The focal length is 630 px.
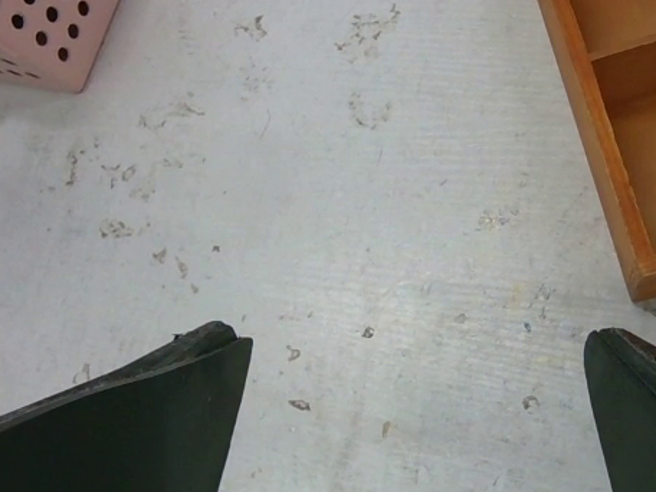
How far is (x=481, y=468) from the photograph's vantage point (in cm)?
24.7

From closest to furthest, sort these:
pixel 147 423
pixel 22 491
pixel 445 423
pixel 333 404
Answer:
pixel 22 491, pixel 147 423, pixel 445 423, pixel 333 404

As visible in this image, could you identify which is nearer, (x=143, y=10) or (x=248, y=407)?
(x=248, y=407)

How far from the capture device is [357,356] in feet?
0.925

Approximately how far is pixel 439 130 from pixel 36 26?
0.221 metres

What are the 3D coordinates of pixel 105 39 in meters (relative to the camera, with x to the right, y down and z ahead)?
(-0.131, -0.124, 0.401)

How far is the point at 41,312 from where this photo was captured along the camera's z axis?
361mm

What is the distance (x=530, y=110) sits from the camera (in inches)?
11.09

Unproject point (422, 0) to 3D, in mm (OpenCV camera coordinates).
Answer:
(49, -127, 321)

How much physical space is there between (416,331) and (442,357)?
1.7 cm

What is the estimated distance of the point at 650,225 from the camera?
243mm

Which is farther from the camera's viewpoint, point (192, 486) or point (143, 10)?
point (143, 10)

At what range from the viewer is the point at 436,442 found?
0.257 m

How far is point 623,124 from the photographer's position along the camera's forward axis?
25.8 cm

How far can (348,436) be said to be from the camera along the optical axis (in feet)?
0.897

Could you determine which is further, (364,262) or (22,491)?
(364,262)

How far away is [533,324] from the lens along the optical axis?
0.834ft

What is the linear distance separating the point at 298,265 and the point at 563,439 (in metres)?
0.145

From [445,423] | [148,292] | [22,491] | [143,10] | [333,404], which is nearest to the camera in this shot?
[22,491]

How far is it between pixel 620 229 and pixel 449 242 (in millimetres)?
80

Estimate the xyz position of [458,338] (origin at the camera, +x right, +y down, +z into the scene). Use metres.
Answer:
(0.057, 0.040, 0.266)

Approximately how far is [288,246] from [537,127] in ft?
0.431

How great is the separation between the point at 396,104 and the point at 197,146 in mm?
112
